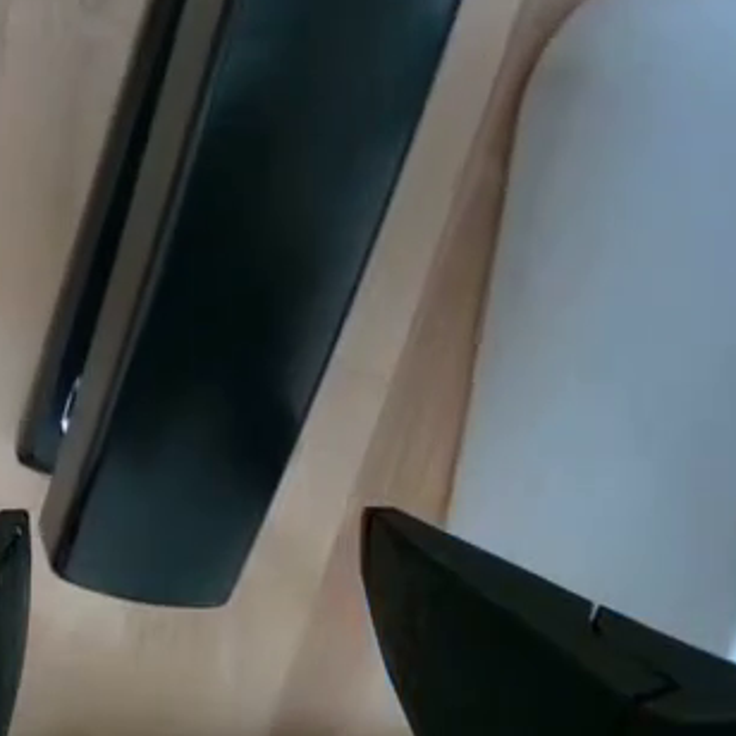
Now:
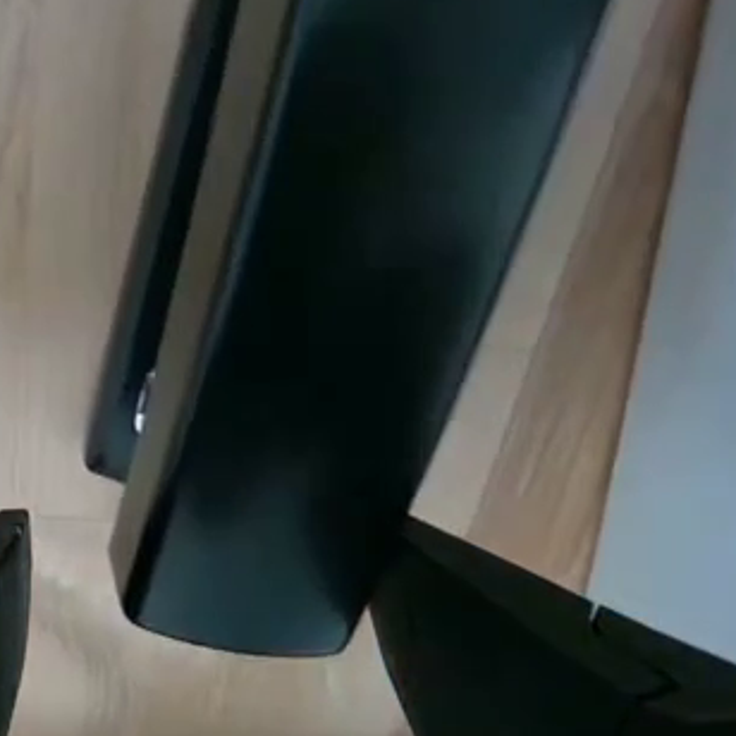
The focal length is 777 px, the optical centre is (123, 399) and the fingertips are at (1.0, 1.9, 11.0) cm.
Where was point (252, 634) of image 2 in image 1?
[155, 581]
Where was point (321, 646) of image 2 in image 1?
[209, 598]
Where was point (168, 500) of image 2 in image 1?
[94, 471]
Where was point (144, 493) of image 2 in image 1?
[74, 468]
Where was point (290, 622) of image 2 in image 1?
[187, 575]
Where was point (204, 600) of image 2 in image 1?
[121, 552]
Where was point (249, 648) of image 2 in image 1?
[152, 593]
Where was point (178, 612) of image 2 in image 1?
[98, 564]
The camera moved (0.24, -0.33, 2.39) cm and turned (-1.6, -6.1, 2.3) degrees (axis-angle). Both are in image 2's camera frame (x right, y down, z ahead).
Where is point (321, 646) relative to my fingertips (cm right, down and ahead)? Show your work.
In image 1: (209, 598)
Lens distortion: small
Without the rotation = (209, 598) rotated by (1.6, 6.1, -2.3) degrees = (301, 573)
Parallax in y = 573 − 646 = -73 px
Pixels from centre = 573 − 399 = 174 px
Depth = (focal length × move down − pixels from centre × move ahead) ÷ parallax = (777 × (-0.33) − 174 × 2.39) ÷ (-73) = (-256.41 − 415.86) ÷ (-73) = -672.27 ÷ (-73) = 9.2 cm
Right of the camera = (x − centre x) × depth ÷ focal length = (321 − 123) × 9.2 ÷ 777 = 2.3 cm
Down from the camera = (y − centre y) × depth ÷ focal length = (646 − 399) × 9.2 ÷ 777 = 2.9 cm
Offset = (right, down, depth) − fingertips = (2.3, 2.9, 9.2) − (1.0, 1.9, 11.0) = (1.3, 1.0, -1.8) cm
If I closed now, would that point be between the fingertips? yes
